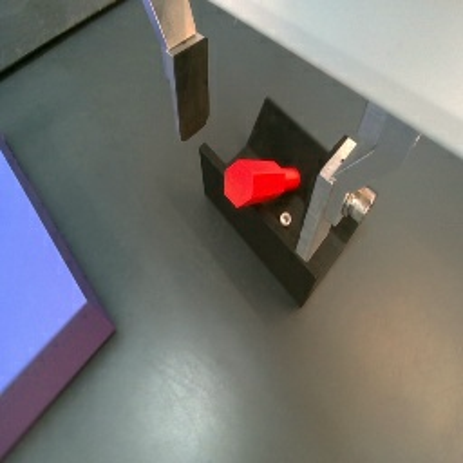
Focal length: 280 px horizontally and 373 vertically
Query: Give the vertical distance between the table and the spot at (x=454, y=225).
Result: 0 millimetres.
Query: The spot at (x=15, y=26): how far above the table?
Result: 26 millimetres.
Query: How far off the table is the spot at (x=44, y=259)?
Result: 54 millimetres.
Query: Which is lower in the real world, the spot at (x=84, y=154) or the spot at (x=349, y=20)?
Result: The spot at (x=84, y=154).
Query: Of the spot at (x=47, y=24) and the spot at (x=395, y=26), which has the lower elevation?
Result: The spot at (x=47, y=24).
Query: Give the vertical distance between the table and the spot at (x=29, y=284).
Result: 54 millimetres.
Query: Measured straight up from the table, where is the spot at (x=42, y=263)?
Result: 54 millimetres.
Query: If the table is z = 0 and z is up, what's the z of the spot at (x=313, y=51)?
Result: 178 millimetres.
